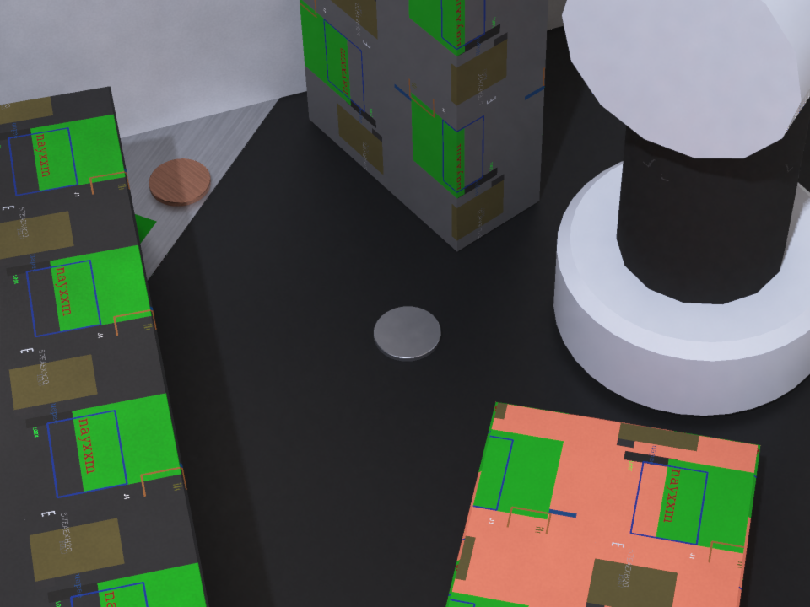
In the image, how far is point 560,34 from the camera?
0.724 meters

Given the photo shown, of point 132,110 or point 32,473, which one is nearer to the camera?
point 32,473

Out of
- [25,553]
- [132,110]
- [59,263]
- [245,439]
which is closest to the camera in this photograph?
[25,553]

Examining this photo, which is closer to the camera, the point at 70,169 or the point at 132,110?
the point at 70,169

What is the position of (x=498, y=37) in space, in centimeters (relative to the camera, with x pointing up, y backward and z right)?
(8.1, -59.5, 2.8)

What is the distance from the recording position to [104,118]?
0.607 metres

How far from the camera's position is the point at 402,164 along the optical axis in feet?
2.146

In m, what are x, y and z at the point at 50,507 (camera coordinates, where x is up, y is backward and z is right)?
(-0.054, -0.512, -0.093)

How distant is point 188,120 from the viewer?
2.291 ft

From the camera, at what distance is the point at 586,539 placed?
542mm

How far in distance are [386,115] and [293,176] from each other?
5.1cm

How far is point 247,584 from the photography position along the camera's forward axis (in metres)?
0.572

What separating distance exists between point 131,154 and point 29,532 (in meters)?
0.213

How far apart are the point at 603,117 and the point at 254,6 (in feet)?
0.427

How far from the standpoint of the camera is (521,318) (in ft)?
2.086

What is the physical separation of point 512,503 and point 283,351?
112 millimetres

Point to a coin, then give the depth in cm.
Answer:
(180, 182), 67.6 cm

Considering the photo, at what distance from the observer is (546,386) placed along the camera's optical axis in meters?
0.617
